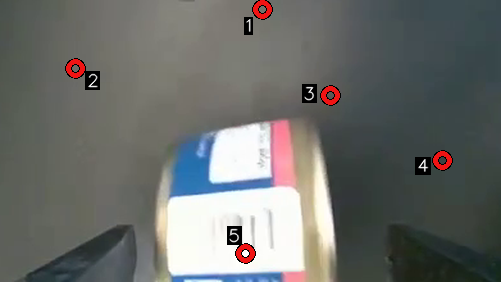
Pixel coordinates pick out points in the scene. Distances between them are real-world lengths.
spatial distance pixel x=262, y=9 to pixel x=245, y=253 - 12.2 centimetres
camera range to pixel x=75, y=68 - 19.1 centimetres
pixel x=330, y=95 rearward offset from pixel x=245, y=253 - 8.3 centimetres
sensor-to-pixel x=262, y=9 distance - 19.1 centimetres
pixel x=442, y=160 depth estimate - 18.9 centimetres
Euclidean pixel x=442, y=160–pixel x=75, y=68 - 17.2 centimetres
